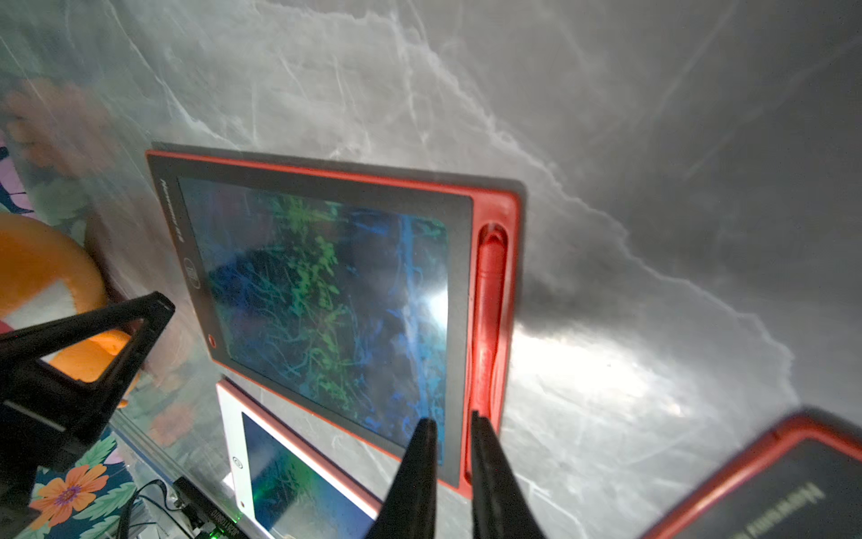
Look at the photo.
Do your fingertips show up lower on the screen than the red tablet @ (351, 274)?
yes

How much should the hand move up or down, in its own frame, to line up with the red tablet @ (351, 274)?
2.5cm up

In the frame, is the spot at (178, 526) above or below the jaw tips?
below

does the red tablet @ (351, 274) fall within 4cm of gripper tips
no

